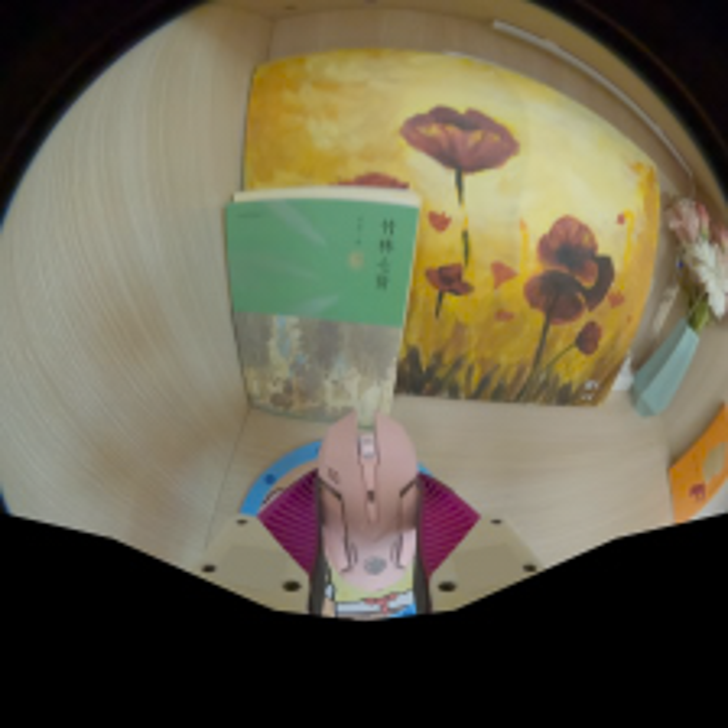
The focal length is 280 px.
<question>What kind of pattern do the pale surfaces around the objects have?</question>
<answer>They have a light wood-grain pattern with fine lines.</answer>
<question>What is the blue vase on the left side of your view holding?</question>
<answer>The vase is on the right; it holds flowers.</answer>
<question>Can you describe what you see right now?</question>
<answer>I see a pink computer mouse in my gripper, with a book and a painting of flowers leaning against a pale wood-grain surface, and a vase of flowers off to the right.</answer>
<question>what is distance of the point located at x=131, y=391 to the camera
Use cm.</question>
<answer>13.5</answer>
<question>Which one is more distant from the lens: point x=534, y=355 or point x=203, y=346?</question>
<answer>point x=534, y=355</answer>
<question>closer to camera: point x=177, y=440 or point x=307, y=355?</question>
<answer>point x=177, y=440</answer>
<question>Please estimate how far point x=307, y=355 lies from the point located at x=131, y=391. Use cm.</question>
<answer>17.2</answer>
